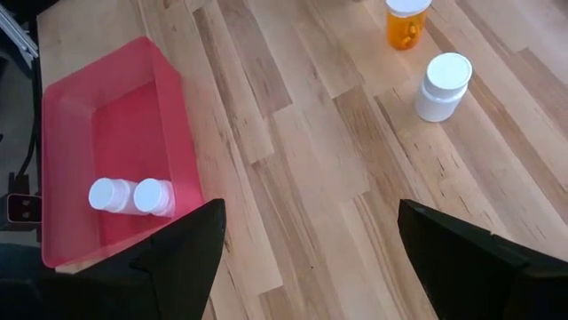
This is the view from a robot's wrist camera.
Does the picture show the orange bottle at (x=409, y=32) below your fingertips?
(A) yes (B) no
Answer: B
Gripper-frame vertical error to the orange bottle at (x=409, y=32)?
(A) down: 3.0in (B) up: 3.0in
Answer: B
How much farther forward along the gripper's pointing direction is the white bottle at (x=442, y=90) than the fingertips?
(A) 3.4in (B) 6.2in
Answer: B
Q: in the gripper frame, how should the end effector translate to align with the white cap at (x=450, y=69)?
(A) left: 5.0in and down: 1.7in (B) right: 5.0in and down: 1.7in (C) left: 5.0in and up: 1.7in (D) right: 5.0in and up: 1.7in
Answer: D
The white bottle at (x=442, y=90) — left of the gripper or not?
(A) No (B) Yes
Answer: A
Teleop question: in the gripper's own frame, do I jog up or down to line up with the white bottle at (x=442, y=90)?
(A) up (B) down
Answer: A
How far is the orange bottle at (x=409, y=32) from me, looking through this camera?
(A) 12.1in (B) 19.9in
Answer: A
